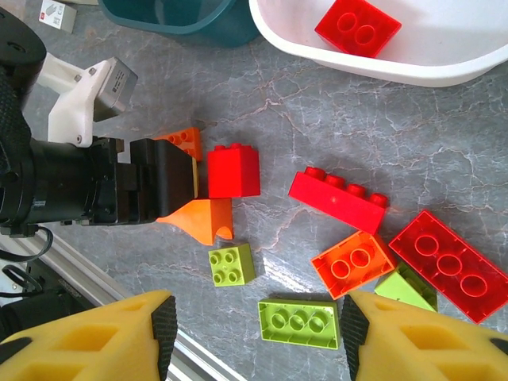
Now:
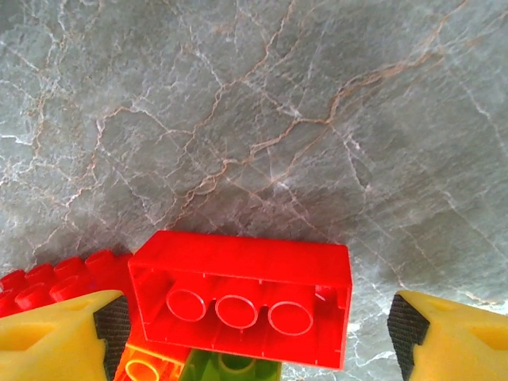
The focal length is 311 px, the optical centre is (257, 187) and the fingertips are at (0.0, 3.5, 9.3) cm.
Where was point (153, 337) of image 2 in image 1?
[393, 246]
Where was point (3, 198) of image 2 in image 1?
[351, 137]
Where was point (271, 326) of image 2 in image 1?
[459, 282]
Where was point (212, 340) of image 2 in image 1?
[420, 267]
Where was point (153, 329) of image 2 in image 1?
[397, 243]
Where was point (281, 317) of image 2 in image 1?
[469, 281]
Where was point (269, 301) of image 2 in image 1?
[471, 271]
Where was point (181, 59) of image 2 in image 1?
out of view
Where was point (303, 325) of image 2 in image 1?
[476, 293]
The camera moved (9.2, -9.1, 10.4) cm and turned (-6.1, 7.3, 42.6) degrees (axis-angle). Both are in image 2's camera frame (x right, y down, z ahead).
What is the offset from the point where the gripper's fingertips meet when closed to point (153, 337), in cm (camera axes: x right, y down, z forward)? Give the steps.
In image 1: (393, 246)
Lens distortion: small
Without the rotation = (393, 246) rotated by (6.1, -7.3, -42.6) degrees = (344, 125)
Disparity in y = 125 - 337 = -212 px
Pixels from centre = 125 - 187 = -62 px
Depth = (focal length · move down - pixels from centre · move ahead) / disparity = (311 · (-9.1) - (-62) · 10.4) / (-212) = (-2830.1 - (-644.8)) / (-212) = -2185.3 / (-212) = 10.3 cm
Right of the camera = (x - centre x) · depth / focal length = (153 - 257) · 10.3 / 311 = -3.4 cm
Down from the camera = (y - centre y) · depth / focal length = (337 - 187) · 10.3 / 311 = 5.0 cm
From the fingertips = (right, down, depth) - fingertips = (-3.4, 5.0, 10.3) - (0.0, 3.5, 9.3) = (-3.4, 1.5, 1.0) cm
Between the fingers? maybe
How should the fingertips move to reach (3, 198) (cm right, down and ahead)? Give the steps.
In image 1: (351, 137)
Lens distortion: small
Without the rotation = (351, 137) rotated by (6.1, -7.3, -42.6) degrees = (244, 69)
Disparity in x = 244 - 3 = 241 px
Pixels from centre = 244 - 257 = -13 px
Depth = (focal length · move right - pixels from centre · move ahead) / disparity = (311 · 9.2 - (-13) · 10.4) / 241 = (2861.2 - (-135.2)) / 241 = 2996.4 / 241 = 12.4 cm
Right of the camera = (x - centre x) · depth / focal length = (3 - 257) · 12.4 / 311 = -10.1 cm
Down from the camera = (y - centre y) · depth / focal length = (198 - 187) · 12.4 / 311 = 0.4 cm
From the fingertips = (right, down, depth) - fingertips = (-10.1, 0.4, 12.4) - (0.0, 3.5, 9.3) = (-10.1, -3.1, 3.1) cm
Between the fingers? no
